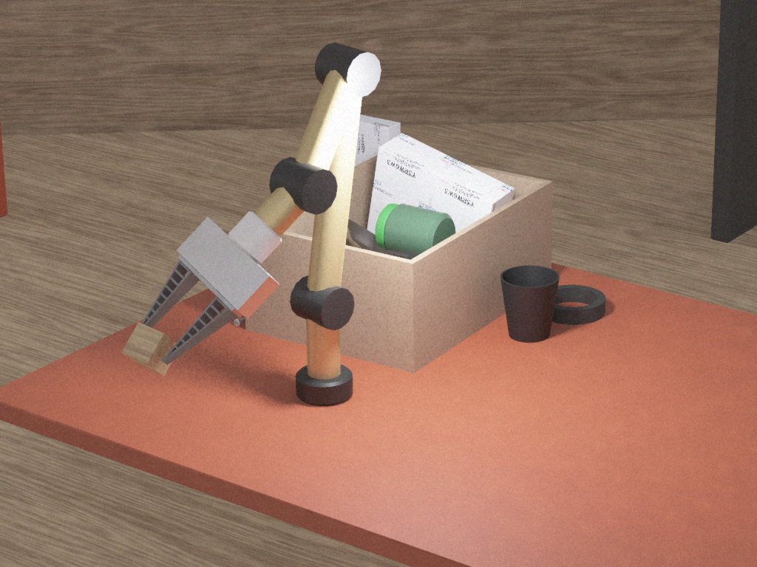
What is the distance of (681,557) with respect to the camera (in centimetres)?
285.5

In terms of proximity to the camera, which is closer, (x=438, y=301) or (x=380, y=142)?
(x=438, y=301)

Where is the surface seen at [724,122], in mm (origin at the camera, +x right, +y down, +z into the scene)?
(807, -377, 5468)

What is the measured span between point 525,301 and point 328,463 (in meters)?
0.477

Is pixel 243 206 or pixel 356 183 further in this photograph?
pixel 243 206

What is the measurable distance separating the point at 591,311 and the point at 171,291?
0.742 metres

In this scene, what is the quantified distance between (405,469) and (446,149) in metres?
3.210

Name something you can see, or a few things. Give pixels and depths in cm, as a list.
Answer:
- jar [412, 229]: 341.7 cm
- cup [529, 301]: 342.4 cm

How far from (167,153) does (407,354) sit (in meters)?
2.972

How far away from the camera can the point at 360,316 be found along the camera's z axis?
11.110 feet

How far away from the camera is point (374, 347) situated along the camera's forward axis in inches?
133.50

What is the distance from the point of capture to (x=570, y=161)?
613.3 centimetres

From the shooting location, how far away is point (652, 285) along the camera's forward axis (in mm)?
5338

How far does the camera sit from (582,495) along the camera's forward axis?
300.8 centimetres

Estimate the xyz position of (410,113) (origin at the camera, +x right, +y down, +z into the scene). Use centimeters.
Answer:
(8.8, -46.7, 641.3)

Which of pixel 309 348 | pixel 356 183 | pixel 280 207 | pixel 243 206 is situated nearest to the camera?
pixel 280 207

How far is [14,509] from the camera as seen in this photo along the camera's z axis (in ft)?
14.349

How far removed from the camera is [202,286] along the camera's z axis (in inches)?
211.60
